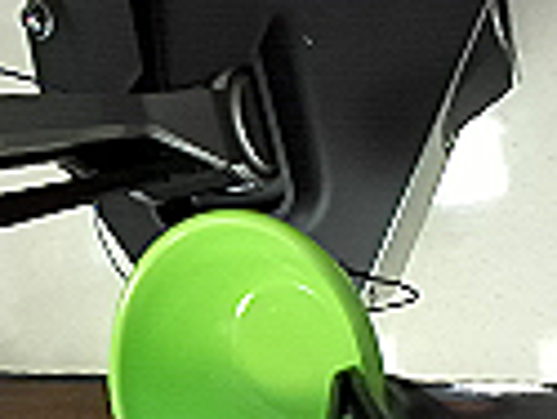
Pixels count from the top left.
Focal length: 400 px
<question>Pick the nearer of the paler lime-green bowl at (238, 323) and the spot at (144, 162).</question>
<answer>the paler lime-green bowl at (238, 323)</answer>
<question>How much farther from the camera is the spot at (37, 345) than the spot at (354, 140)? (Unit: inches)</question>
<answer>~44.0 inches</answer>
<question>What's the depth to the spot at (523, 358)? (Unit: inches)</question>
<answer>~27.3 inches</answer>
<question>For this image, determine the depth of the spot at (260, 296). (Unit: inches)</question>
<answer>~7.6 inches</answer>
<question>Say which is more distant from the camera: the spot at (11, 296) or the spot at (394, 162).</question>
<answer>the spot at (11, 296)</answer>
